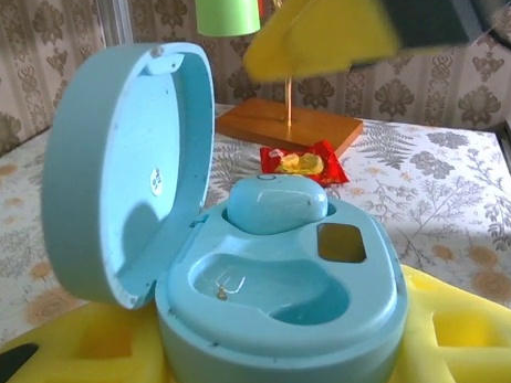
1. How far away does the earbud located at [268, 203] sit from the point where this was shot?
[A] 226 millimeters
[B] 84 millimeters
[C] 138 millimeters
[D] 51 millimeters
B
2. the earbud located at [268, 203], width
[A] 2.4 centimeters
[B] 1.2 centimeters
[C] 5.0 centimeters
B
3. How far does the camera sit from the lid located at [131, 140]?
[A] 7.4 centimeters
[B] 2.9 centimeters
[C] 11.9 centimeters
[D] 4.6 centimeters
A
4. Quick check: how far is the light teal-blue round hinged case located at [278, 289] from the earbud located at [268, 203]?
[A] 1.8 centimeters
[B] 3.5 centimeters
A
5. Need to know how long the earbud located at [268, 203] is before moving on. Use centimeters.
2.0 centimeters
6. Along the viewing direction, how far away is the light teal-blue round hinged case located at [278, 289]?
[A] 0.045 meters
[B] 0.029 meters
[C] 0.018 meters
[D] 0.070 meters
D
